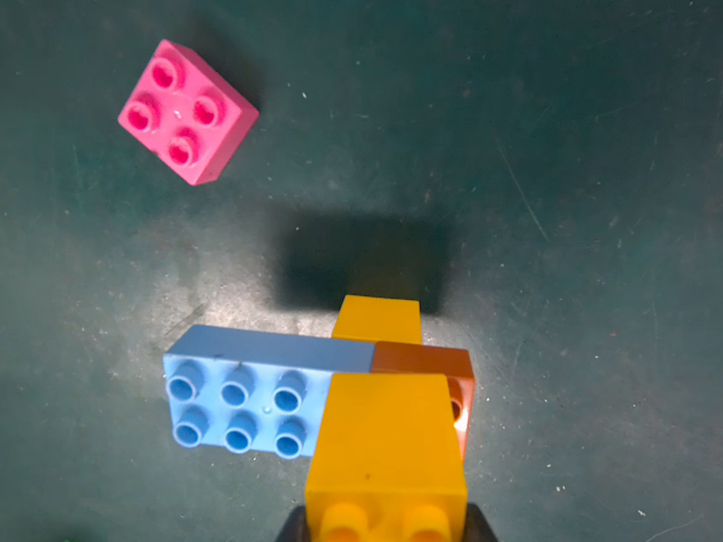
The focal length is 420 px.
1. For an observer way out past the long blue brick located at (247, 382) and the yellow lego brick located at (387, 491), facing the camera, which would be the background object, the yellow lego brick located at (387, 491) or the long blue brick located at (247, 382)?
the yellow lego brick
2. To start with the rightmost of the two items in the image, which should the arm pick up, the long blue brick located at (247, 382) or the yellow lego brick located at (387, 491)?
the yellow lego brick
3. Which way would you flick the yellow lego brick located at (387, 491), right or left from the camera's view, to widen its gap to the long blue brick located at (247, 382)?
right
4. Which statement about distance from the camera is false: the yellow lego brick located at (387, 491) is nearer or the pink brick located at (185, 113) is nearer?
the pink brick is nearer
